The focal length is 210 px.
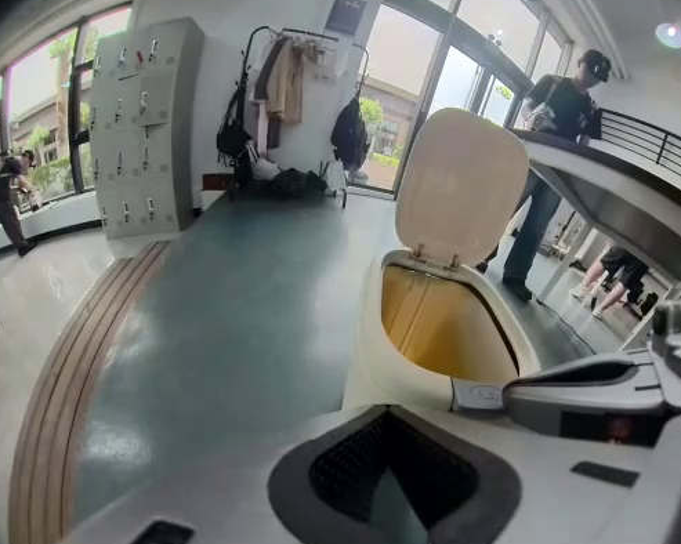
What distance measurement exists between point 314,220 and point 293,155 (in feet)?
3.092

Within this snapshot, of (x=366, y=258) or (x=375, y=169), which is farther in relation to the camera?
(x=375, y=169)

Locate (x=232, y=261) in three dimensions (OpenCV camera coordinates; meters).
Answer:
(-0.498, -0.055, 0.952)

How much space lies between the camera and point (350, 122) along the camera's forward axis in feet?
5.546

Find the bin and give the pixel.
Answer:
[368, 348]

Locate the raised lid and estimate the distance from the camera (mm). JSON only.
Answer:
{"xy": [462, 189], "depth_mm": 270}

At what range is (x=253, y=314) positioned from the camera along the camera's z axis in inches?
27.16

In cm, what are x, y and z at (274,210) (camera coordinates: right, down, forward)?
(-51.5, -47.5, 161.6)

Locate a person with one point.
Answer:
[568, 101]

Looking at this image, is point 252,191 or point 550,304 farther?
point 252,191

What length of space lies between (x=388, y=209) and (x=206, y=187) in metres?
1.932

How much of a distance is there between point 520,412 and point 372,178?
2924 mm

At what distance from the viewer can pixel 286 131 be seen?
1873 millimetres

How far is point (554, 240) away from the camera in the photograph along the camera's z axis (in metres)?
2.906

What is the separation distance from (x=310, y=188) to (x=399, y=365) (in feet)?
6.946

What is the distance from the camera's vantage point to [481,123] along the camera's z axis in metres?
0.219

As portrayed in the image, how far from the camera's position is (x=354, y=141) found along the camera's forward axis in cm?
175.3

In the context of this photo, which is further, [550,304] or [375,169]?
[375,169]

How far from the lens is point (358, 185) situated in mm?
2642

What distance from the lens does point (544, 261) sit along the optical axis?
2.220 metres

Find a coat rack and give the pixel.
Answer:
(285,97)
